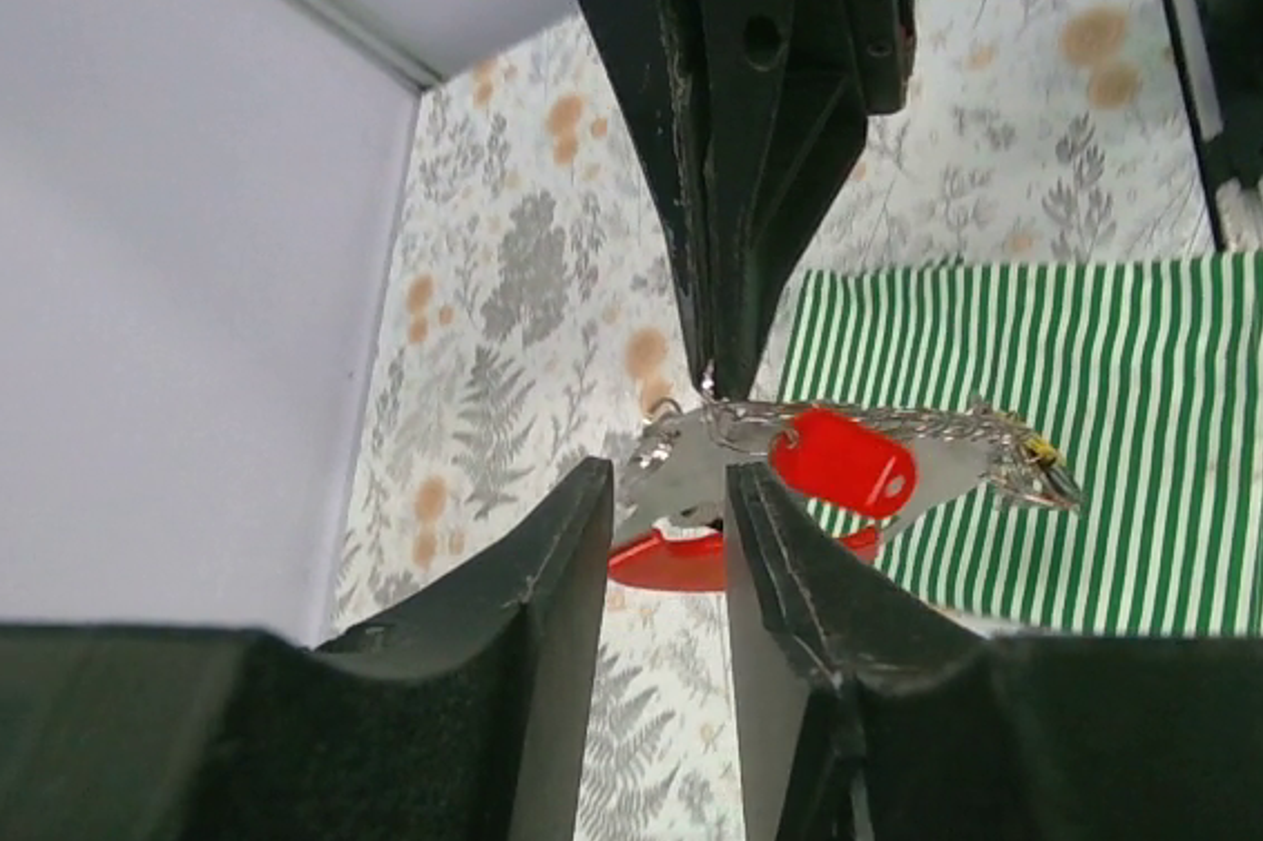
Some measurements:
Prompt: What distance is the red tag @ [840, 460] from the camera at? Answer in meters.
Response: around 0.218m

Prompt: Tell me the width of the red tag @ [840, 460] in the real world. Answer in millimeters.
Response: around 21mm

